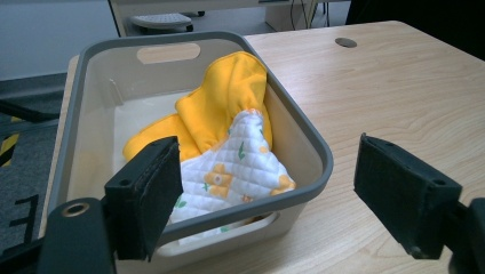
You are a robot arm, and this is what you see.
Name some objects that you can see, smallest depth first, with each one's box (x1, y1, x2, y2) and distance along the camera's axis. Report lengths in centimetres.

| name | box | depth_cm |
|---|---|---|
| yellow and white cloth | [124, 51, 296, 223] | 24.7 |
| beige plastic bin | [49, 32, 333, 273] | 33.7 |

